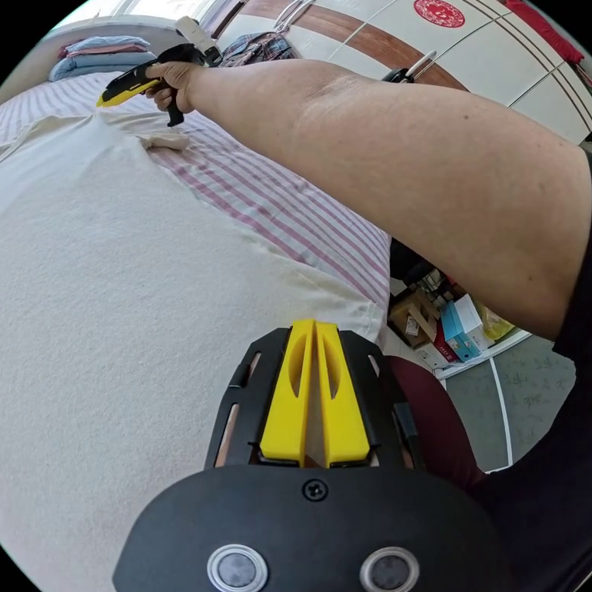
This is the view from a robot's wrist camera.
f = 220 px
Input: depth of the spot at 199,252 relative to the spot at 113,318, how much more
(in mm)
Output: 74 millimetres
Input: depth of the spot at 379,284 relative to the spot at 241,447, how much more
(in mm)
Output: 318 millimetres
Input: depth of the spot at 276,320 relative to the spot at 154,281, how much more
(in mm)
Output: 36 millimetres
Input: Between the spot at 276,320 and the spot at 379,284, how far is it? (in mm)
Output: 253 millimetres
